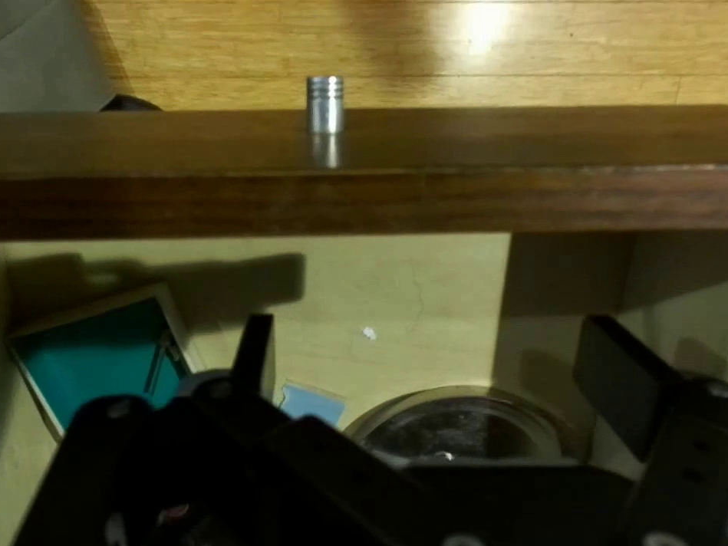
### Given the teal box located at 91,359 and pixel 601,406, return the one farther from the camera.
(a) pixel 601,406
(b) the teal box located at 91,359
b

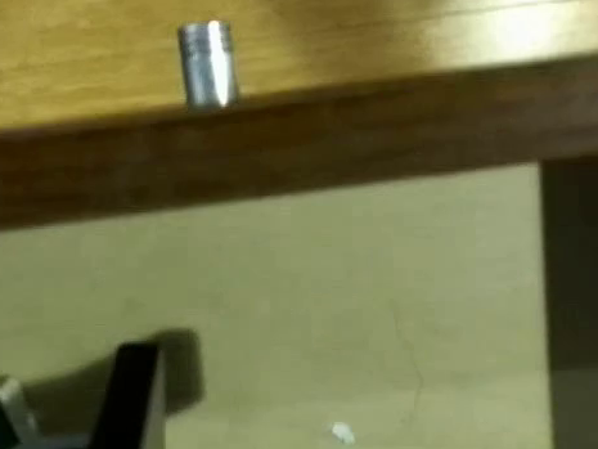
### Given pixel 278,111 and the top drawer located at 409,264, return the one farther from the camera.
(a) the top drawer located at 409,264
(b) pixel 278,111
a

